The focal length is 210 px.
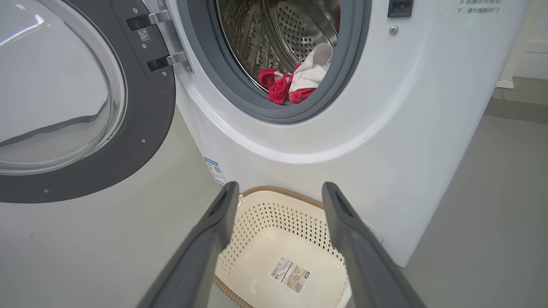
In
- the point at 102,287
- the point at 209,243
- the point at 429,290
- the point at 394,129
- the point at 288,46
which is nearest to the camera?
the point at 209,243

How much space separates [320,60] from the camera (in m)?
0.371

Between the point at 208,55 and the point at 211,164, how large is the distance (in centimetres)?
34.3

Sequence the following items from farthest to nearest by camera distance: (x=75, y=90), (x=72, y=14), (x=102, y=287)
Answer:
(x=102, y=287) → (x=75, y=90) → (x=72, y=14)

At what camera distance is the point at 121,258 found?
0.609 metres

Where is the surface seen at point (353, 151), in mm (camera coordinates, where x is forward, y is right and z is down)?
(321, 121, -32)

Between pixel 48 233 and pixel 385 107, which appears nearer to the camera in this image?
pixel 385 107

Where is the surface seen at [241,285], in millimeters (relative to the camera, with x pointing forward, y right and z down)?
(487, -78, 266)

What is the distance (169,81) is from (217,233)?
46.9 centimetres

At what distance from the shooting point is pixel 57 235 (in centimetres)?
72.5

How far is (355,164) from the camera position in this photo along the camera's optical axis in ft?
1.104

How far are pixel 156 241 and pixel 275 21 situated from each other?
793 millimetres

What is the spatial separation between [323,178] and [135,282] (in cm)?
55.9

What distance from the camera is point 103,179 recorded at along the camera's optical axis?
0.455 meters

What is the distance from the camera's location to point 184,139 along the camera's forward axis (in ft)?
3.633

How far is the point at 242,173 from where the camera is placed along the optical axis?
58.6 centimetres

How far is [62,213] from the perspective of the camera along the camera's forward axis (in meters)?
0.815

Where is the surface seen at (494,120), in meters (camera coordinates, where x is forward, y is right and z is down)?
(0.788, 0.871, -0.203)

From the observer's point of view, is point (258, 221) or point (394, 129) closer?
point (394, 129)

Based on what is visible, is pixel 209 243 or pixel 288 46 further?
pixel 288 46

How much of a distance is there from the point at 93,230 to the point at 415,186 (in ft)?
3.130

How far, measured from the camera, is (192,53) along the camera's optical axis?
430mm

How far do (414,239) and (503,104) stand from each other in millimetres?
857
